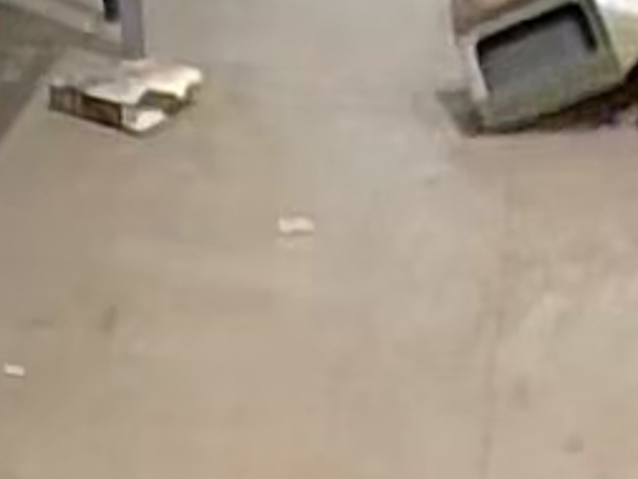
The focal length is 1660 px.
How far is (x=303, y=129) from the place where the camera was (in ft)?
7.33

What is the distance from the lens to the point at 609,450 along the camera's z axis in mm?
1658

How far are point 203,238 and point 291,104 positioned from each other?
37.6 cm

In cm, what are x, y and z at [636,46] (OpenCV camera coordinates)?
(40.7, -24.7, 220.1)

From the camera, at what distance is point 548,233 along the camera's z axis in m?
2.13

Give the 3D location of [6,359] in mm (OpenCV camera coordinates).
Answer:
(-332, 127, 1744)

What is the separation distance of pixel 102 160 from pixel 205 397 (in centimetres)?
57.8

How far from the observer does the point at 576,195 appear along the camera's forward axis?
2180 millimetres

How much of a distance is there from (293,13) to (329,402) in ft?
3.35

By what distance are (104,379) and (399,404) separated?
308mm

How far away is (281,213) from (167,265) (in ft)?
0.58

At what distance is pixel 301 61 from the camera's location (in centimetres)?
242.3

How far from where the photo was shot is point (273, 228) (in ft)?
6.61

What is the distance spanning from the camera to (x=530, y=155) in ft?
7.30

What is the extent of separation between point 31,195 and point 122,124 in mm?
203

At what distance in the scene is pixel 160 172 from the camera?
2.14m

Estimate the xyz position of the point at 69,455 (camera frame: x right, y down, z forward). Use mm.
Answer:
(-243, 210, 1598)

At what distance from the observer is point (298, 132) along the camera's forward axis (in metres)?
2.23
